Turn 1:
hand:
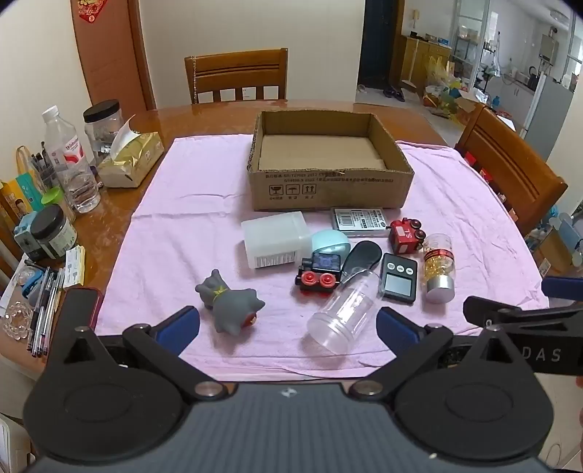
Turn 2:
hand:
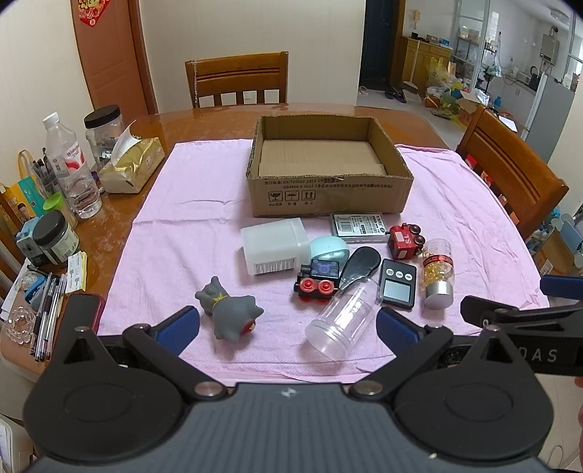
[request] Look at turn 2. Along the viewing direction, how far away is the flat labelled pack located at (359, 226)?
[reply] 39.8 cm
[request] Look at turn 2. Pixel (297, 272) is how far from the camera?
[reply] 35.7 cm
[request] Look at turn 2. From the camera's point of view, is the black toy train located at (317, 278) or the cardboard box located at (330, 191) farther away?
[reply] the cardboard box
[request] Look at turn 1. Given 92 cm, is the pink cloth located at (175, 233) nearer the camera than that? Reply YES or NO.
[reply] YES
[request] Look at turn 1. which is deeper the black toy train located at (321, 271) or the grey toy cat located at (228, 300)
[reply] the black toy train
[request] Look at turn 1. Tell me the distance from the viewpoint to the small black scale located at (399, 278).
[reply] 33.3 cm
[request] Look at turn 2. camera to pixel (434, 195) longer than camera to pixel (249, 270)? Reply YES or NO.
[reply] YES
